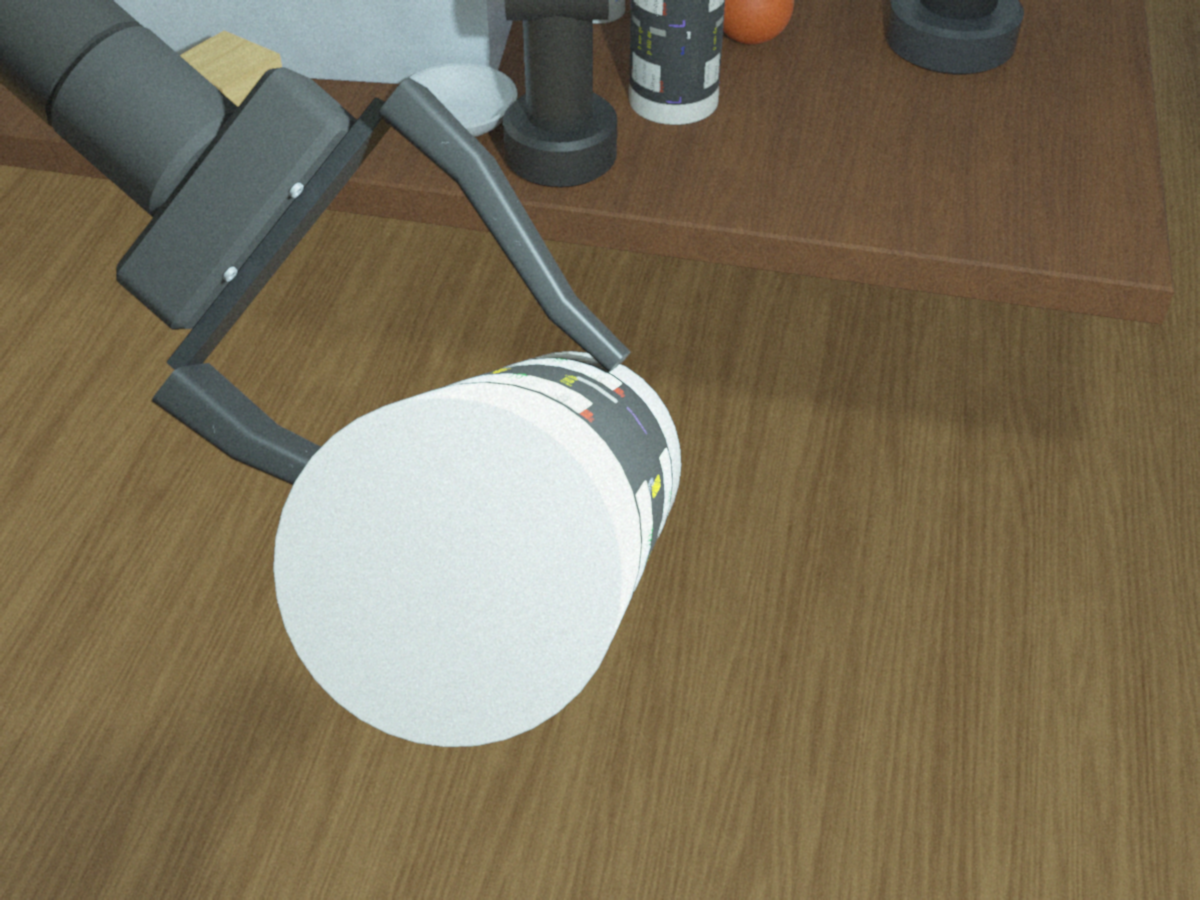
line length the surface at [597, 64] to the bottle at [476, 546]: 796 mm
measured depth of the bottle at [476, 546]: 297 mm
the surface at [437, 83] z distance from camera: 989 mm
the surface at [349, 799] distance to camera: 1549 mm
the surface at [567, 254] z-depth: 2218 mm
estimated depth of the surface at [597, 64]: 1031 mm
real distance the surface at [300, 11] to the surface at [567, 254]: 1248 mm
